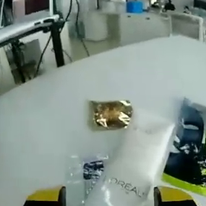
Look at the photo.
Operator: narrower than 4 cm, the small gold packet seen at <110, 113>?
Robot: no
